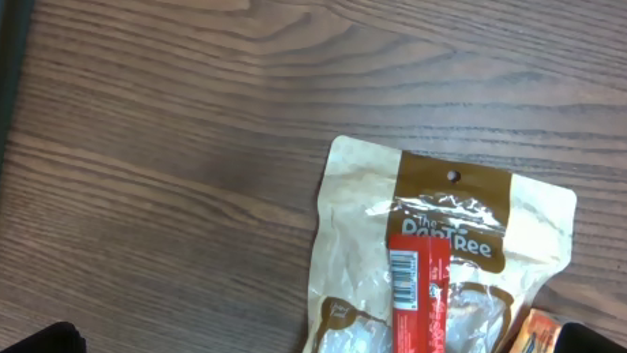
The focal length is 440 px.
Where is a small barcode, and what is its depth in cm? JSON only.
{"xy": [405, 258], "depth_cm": 24.9}
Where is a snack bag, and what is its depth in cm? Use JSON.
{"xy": [393, 192], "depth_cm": 26.5}
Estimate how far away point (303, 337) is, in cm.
29.0
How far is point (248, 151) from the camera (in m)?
0.285
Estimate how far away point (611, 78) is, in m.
0.268
